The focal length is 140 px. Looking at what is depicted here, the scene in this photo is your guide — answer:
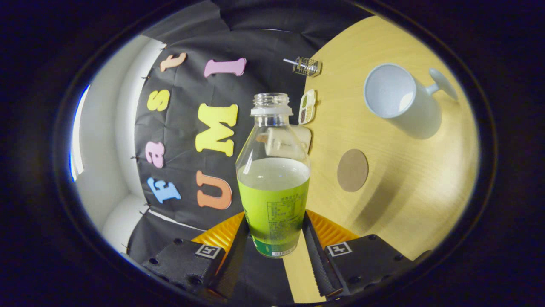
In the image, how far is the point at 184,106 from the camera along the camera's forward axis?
71.2 cm

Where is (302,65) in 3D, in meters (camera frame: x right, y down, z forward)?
(0.123, -0.491, 0.495)

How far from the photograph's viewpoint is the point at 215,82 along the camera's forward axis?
683mm

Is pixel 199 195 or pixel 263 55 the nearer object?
pixel 263 55

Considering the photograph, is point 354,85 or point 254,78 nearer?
point 354,85

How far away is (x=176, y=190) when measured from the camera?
0.86 meters

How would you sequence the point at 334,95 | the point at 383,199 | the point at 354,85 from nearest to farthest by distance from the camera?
the point at 383,199 → the point at 354,85 → the point at 334,95

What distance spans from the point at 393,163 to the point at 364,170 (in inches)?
3.15

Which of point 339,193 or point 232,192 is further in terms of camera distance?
point 232,192

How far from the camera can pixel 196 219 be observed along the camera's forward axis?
2.946 feet

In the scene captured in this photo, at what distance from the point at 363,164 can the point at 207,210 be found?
1.09m

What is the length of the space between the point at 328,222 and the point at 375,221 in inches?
6.17

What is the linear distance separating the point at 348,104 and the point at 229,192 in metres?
0.91

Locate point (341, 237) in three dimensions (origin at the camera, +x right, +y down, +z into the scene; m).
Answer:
(0.050, 0.072, 0.078)

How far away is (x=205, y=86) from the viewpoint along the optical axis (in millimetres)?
682

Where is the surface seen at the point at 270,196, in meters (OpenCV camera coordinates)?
(-0.004, 0.032, 0.092)

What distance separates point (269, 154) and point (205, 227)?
1.22 meters

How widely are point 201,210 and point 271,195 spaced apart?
1117 mm

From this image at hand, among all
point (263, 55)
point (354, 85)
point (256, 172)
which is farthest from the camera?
point (263, 55)

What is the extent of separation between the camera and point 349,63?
289mm

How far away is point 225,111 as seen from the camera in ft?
2.47

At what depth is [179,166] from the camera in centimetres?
82.5

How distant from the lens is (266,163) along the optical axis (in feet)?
0.31
